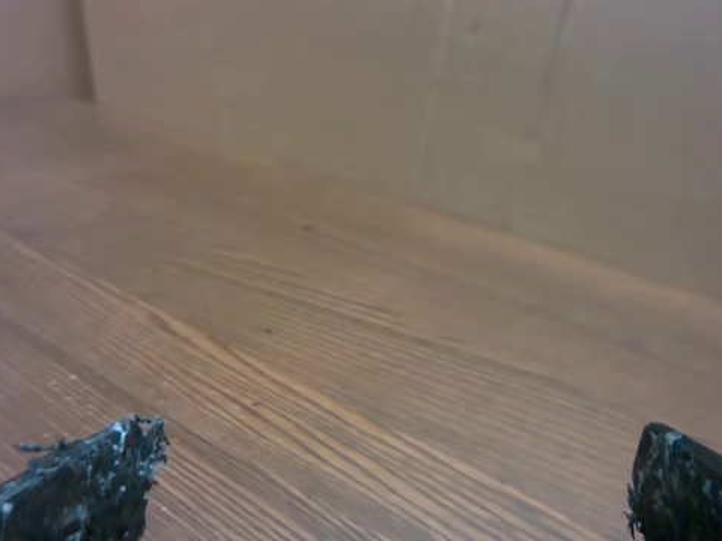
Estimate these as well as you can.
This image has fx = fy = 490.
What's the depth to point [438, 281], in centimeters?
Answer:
around 49.8 centimeters
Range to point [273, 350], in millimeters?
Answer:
around 382 millimeters
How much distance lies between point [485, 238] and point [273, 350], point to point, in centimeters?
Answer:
around 33.2 centimeters
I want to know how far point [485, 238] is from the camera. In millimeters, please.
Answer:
around 605 millimeters
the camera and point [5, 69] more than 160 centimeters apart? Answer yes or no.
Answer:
no
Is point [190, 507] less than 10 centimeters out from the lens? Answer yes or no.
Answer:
no
